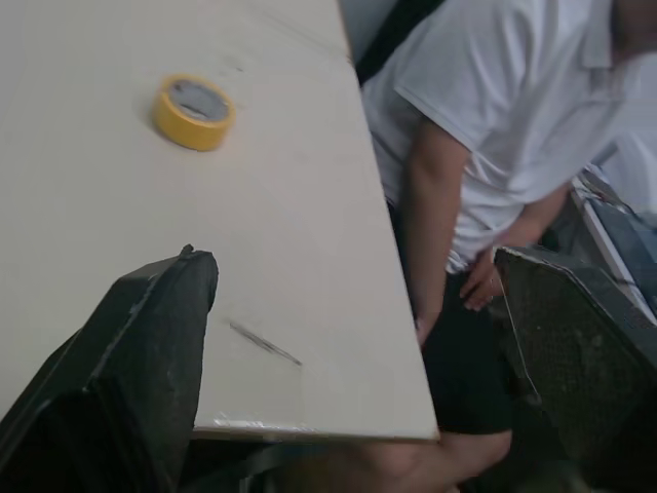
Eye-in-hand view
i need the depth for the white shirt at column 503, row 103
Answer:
58.5 cm.
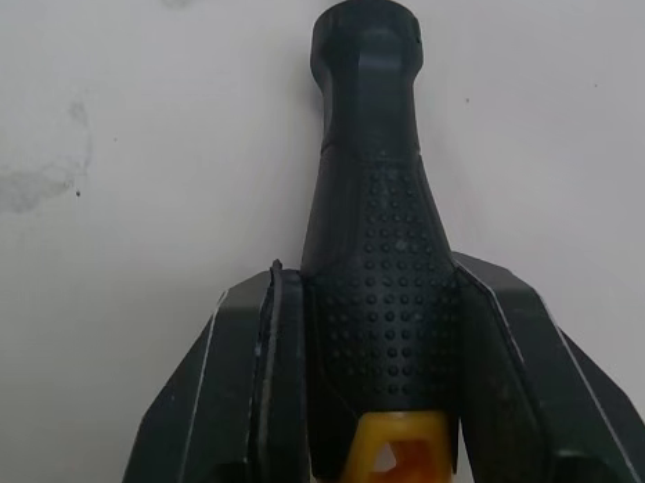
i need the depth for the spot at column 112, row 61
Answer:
10.2 cm.
